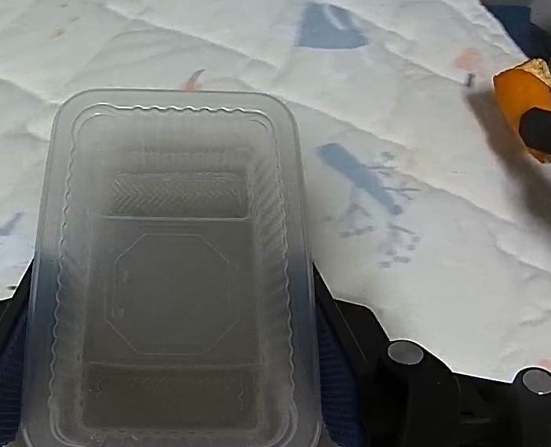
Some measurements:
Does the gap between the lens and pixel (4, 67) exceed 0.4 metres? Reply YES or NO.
NO
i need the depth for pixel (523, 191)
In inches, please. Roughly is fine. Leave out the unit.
9
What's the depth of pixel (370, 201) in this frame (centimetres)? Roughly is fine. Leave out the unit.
20
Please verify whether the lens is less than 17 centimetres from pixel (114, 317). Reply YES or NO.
YES
